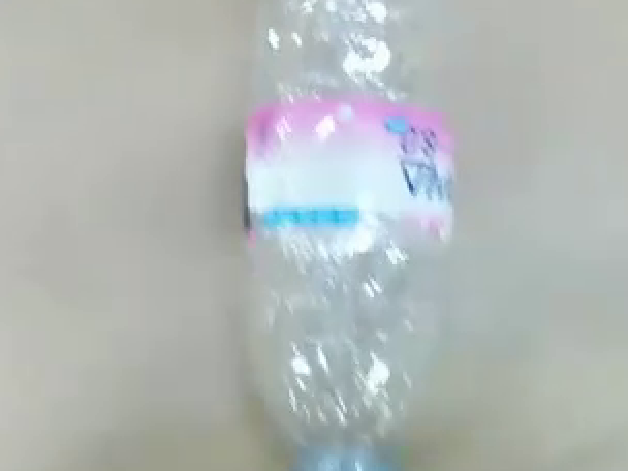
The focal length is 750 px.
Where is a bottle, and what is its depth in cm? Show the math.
Position in the image: (337, 248)
Opposite edges: (245, 224), (453, 232)
Span in the image = sqrt((453 - 245)^2 + (232 - 224)^2) = 208 px
Physical span ≈ 5.5 cm
Depth = focal length * physical span / span in the image = 750 * 5.5 / 208 = 19.8 cm
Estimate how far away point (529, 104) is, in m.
0.23
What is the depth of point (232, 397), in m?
0.23
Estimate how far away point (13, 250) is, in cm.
21.8
